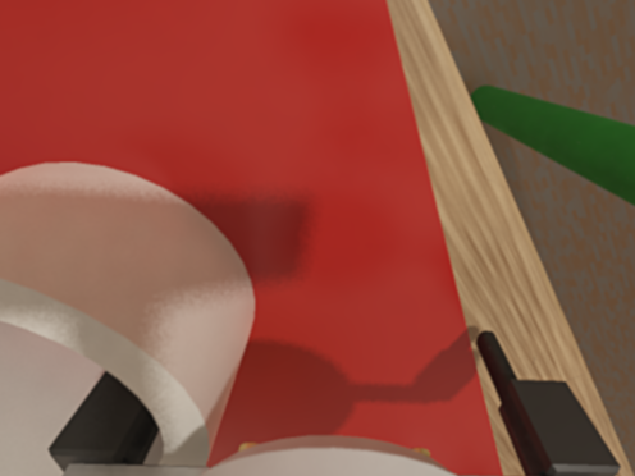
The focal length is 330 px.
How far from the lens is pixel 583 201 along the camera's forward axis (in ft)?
3.349

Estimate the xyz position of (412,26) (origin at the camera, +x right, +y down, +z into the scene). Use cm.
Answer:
(2.4, -5.2, 7.7)

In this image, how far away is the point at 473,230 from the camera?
104mm

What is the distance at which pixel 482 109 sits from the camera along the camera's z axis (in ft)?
2.644

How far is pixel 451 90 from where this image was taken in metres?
0.084

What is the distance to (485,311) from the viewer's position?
0.121 m

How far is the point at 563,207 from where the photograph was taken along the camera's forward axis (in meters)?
1.038

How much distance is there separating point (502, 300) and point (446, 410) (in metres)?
0.068

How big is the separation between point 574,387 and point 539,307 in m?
0.055

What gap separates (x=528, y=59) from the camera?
833 millimetres

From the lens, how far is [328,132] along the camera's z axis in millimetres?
91

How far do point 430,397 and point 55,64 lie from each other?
0.581ft

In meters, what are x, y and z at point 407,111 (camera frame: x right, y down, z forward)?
(0.025, -0.034, 0.087)

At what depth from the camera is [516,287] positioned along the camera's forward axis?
11.5cm

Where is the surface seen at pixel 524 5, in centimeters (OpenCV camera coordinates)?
(52.3, -58.5, 77.6)
